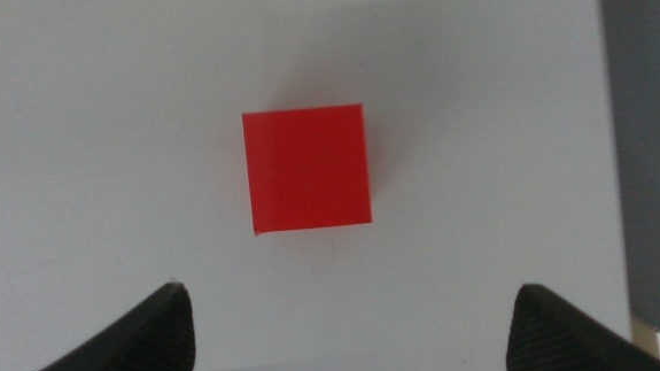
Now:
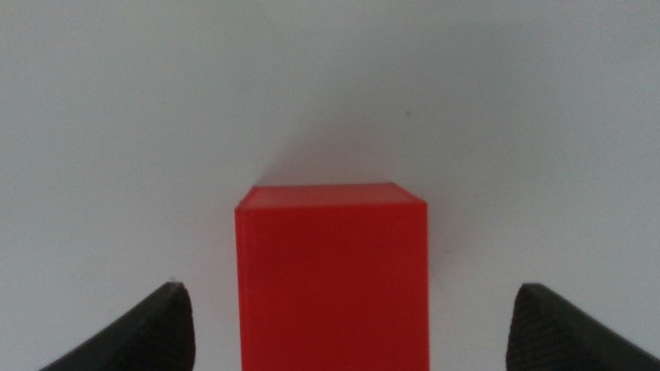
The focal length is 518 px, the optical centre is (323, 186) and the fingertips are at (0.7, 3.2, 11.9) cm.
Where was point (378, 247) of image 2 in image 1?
[333, 136]
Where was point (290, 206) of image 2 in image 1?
[276, 111]
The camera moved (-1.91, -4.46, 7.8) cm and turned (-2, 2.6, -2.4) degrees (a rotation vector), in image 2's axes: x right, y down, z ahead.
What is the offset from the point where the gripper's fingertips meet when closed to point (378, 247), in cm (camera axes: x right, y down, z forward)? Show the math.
In image 1: (333, 136)
Lens distortion: small
Corrected for the turn = (333, 136) rotated by (2, -2.6, 2.4) degrees = (312, 118)
Disparity in y = 118 - 247 = -129 px
Pixels from centre = 118 - 186 = -68 px
Depth = (focal length * move down - pixels from centre * move ahead) / disparity = (518 * (-4.46) - (-68) * 7.8) / (-129) = (-2310.28 - (-530.4)) / (-129) = -1779.88 / (-129) = 13.8 cm
Right of the camera = (x - centre x) * depth / focal length = (378 - 323) * 13.8 / 518 = 1.5 cm
Down from the camera = (y - centre y) * depth / focal length = (247 - 186) * 13.8 / 518 = 1.6 cm
Offset = (right, down, depth) - fingertips = (1.5, 1.6, 13.8) - (0.7, 3.2, 11.9) = (0.8, -1.6, 1.9) cm
Would the fingertips close on that exact spot? no
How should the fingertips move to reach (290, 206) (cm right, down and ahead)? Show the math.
In image 1: (276, 111)
Lens distortion: small
Corrected for the turn = (276, 111) rotated by (2, -2.6, 2.4) degrees = (255, 90)
Disparity in y = 90 - 206 = -116 px
Pixels from centre = 90 - 186 = -96 px
Depth = (focal length * move down - pixels from centre * move ahead) / disparity = (518 * (-4.46) - (-96) * 7.8) / (-116) = (-2310.28 - (-748.8)) / (-116) = -1561.48 / (-116) = 13.5 cm
Right of the camera = (x - centre x) * depth / focal length = (290 - 323) * 13.5 / 518 = -0.9 cm
Down from the camera = (y - centre y) * depth / focal length = (206 - 186) * 13.5 / 518 = 0.5 cm
Offset = (right, down, depth) - fingertips = (-0.9, 0.5, 13.5) - (0.7, 3.2, 11.9) = (-1.6, -2.7, 1.6) cm
Would the fingertips close on that exact spot? no
